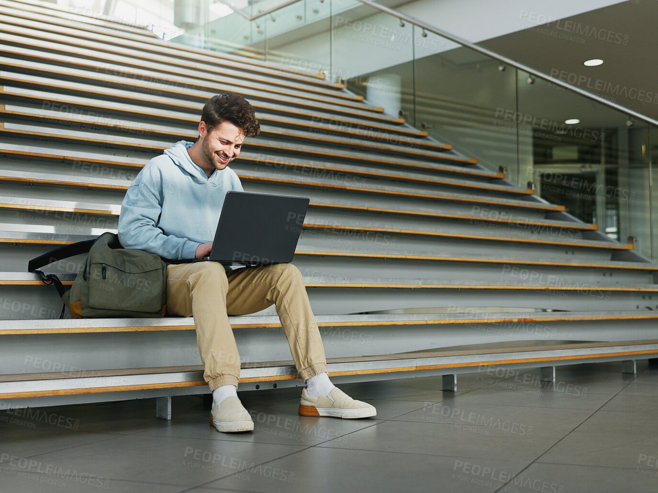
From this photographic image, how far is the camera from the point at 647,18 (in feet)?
18.5

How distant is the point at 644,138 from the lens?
4.83 m

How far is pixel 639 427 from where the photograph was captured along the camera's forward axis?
2171 mm

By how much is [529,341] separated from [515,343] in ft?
0.55

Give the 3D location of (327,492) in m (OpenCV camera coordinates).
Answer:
(0.00, 0.50, 1.46)

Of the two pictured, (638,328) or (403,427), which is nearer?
(403,427)

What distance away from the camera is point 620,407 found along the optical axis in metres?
2.55

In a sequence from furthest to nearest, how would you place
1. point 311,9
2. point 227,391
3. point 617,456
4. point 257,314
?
point 311,9 > point 257,314 > point 227,391 > point 617,456

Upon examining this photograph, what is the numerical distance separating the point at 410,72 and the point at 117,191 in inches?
127

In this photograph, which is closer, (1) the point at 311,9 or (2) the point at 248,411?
(2) the point at 248,411

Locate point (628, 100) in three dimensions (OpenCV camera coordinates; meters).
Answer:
(3.25, -1.59, 7.80)

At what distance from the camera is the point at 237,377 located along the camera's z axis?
2.17 meters

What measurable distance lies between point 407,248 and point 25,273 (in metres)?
2.04

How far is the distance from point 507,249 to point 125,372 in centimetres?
261

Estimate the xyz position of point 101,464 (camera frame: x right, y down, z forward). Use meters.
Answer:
(-0.53, 0.51, 1.70)

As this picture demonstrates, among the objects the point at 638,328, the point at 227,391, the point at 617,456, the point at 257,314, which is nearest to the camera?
the point at 617,456

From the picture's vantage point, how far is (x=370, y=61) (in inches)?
245

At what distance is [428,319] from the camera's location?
10.4ft

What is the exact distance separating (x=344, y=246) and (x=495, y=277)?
33.5 inches

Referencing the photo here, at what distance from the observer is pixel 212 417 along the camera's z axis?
2.18 metres

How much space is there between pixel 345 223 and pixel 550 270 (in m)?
1.26

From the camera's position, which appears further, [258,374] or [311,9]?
[311,9]

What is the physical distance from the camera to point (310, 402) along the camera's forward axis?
2331 millimetres
